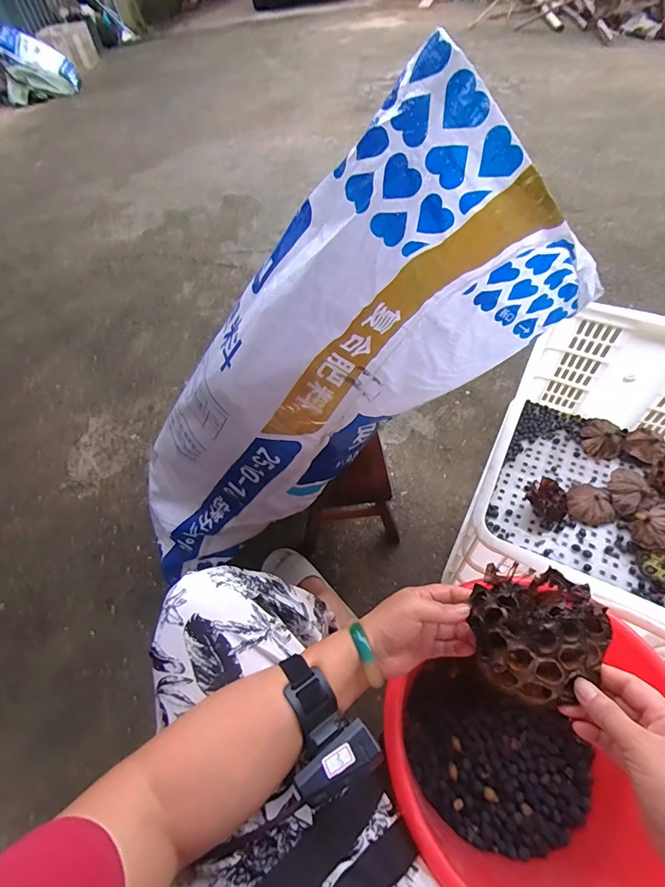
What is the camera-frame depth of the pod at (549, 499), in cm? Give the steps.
Edges: (533, 482), (559, 523)
Physical size across the view ≈ 10.2 cm
Size in the image = sqrt((559 - 533)^2 + (523 - 482)^2) = 49 px
Focal length ≈ 400 px
Depth = focal length * physical size / size in the image = 400 * 10.2 / 49 = 83.3 cm
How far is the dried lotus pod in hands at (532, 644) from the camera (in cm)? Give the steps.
Edges: (468, 625), (611, 625)
Physical size across the view ≈ 12.7 cm
Size in the image = 611 - 468 = 143 px
Depth = focal length * physical size / size in the image = 400 * 12.7 / 143 = 35.5 cm
